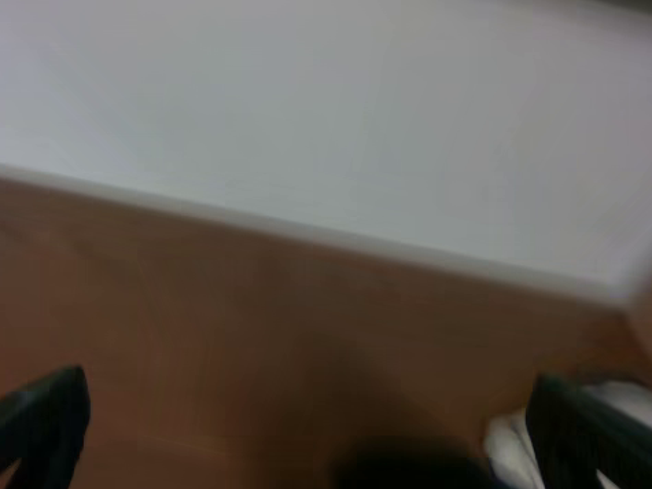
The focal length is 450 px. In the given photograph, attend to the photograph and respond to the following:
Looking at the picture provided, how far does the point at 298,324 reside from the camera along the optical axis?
51.8 centimetres

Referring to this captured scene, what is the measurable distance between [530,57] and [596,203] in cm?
24.3

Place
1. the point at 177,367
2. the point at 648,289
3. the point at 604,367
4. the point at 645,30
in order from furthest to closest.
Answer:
1. the point at 648,289
2. the point at 604,367
3. the point at 645,30
4. the point at 177,367

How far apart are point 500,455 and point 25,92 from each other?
67.8cm

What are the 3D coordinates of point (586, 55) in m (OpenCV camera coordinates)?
(0.293, -0.212, 0.506)

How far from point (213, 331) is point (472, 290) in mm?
371

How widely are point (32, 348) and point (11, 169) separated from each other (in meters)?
0.321

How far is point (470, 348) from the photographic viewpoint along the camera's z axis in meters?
0.556

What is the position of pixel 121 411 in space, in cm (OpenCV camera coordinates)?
(-18.3, 14.9, 39.1)

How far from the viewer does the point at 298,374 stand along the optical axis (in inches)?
18.40

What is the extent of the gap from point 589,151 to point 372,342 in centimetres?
37.1

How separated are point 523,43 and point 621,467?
20.92 inches

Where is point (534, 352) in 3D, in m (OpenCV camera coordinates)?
(0.266, 0.137, 0.577)

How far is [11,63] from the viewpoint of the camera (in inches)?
20.32

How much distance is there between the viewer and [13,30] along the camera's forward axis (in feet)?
1.618

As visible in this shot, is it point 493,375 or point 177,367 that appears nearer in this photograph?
point 177,367

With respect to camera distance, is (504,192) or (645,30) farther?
(504,192)

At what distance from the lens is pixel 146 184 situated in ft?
2.027

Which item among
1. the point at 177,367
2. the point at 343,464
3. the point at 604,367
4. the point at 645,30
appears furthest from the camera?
the point at 604,367

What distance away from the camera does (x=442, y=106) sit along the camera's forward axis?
0.545 meters

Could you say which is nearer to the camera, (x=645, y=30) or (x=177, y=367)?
(x=177, y=367)

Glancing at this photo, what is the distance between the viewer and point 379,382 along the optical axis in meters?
0.485

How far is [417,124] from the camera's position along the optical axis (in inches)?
21.99
